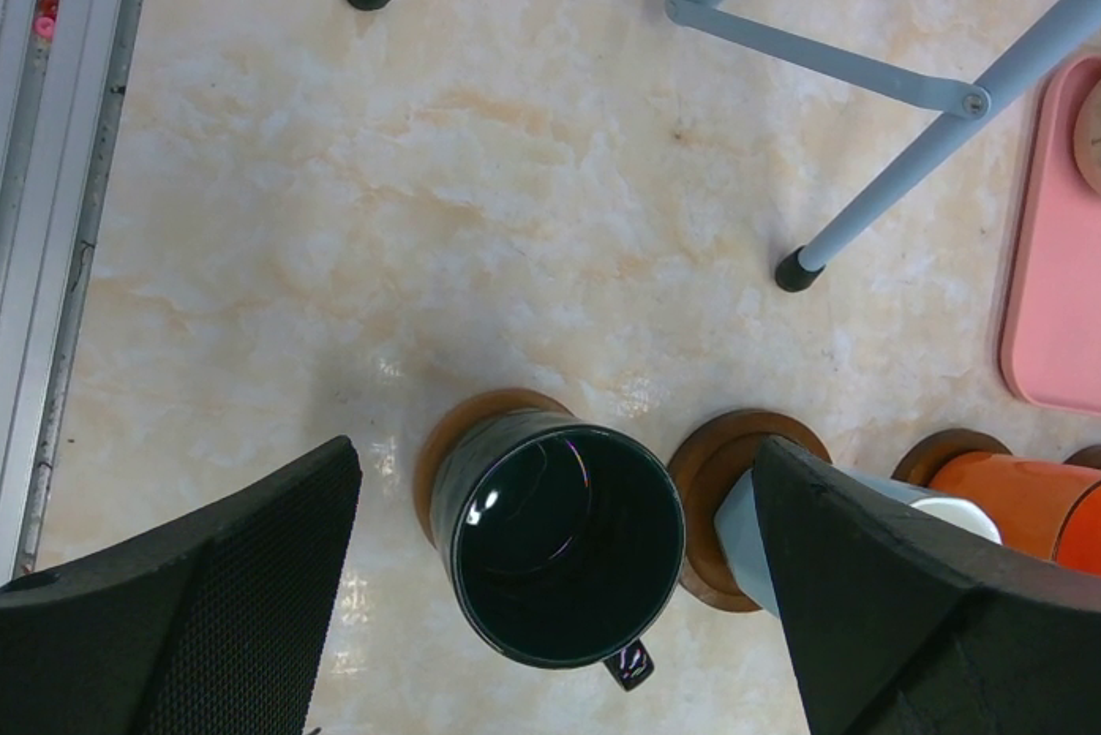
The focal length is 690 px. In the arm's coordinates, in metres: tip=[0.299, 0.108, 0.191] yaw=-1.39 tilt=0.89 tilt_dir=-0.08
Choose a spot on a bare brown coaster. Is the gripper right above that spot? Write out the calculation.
Bare brown coaster: at (713, 457)
Spot straight below the gripper: (438, 401)
Error right in the picture ≈ 0.141 m
Error up in the picture ≈ -0.030 m
Picture right, in the arm's axes = (cos(yaw), sin(yaw)) = (cos(-1.39), sin(-1.39)) = (0.180, -0.984)
Picture up, in the arm's axes = (-sin(yaw), cos(yaw)) = (0.984, 0.180)
Move = error right × picture right + error up × picture up = 0.141 × (0.180, -0.984) + (-0.030) × (0.984, 0.180) = (-0.004, -0.144) m
Target = tip + move = (0.299, 0.108) + (-0.004, -0.144) = (0.295, -0.036) m
Distance to move = √((-0.004)² + (-0.144)²) = 0.144 m
Lined up (within 0.02 m)? 0.144 ≥ 0.02, so no
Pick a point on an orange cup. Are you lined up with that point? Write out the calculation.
Orange cup: at (1067, 501)
Spot straight below the gripper: (438, 401)
Error right in the picture ≈ 0.288 m
Error up in the picture ≈ -0.047 m
Picture right, in the arm's axes = (cos(yaw), sin(yaw)) = (cos(-1.39), sin(-1.39)) = (0.180, -0.984)
Picture up, in the arm's axes = (-sin(yaw), cos(yaw)) = (0.984, 0.180)
Move = error right × picture right + error up × picture up = 0.288 × (0.180, -0.984) + (-0.047) × (0.984, 0.180) = (0.006, -0.292) m
Target = tip + move = (0.299, 0.108) + (0.006, -0.292) = (0.305, -0.184) m
Distance to move = √(0.006² + (-0.292)²) = 0.292 m
Lined up (within 0.02 m)? 0.292 ≥ 0.02, so no
